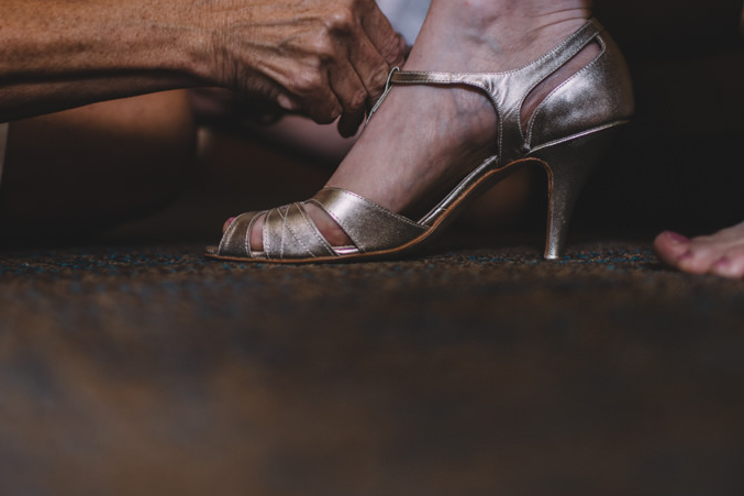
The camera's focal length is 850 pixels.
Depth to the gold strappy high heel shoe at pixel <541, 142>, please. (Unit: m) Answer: 0.431
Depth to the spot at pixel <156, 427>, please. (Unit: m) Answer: 0.225
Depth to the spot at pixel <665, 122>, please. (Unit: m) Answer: 0.591
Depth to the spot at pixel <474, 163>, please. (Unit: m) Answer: 0.439
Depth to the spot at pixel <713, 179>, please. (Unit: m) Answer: 0.596
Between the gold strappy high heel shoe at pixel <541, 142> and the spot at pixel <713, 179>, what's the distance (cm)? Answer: 23.2
